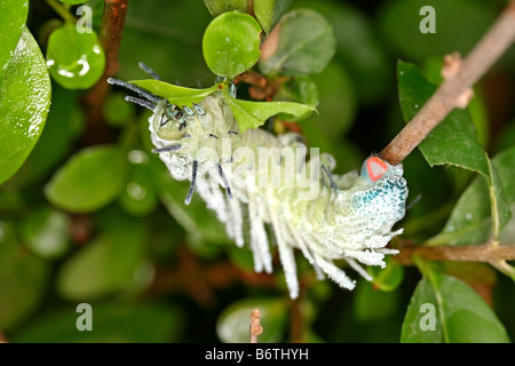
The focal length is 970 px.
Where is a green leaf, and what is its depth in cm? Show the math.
Position in the image: (452, 140)
Endpoints: (399, 62), (507, 220)
Apparent span = sqrt((507 - 399)^2 + (220 - 62)^2) = 191 px
Real span ≈ 5.1 cm
Distance = focal length * real span / apparent span = 970 * 5.1 / 191 = 25.9 cm
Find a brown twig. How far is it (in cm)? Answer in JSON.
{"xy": [255, 325], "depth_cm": 24.4}
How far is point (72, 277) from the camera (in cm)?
33.5
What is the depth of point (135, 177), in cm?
31.4
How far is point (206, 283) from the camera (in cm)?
35.4
